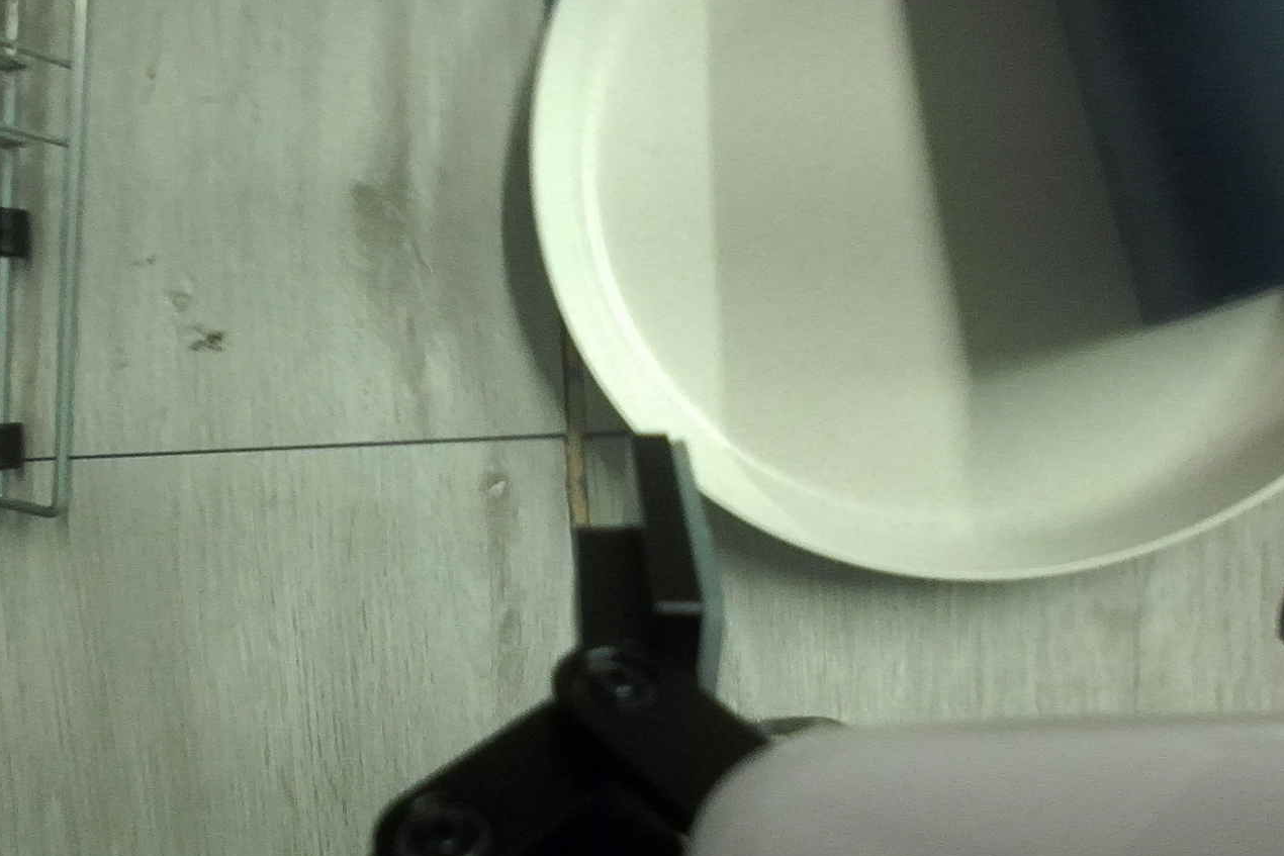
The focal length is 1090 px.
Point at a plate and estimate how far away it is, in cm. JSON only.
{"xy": [826, 214], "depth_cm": 33.5}
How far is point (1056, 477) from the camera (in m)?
0.325
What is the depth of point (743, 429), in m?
0.347
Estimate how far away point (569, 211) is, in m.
0.342
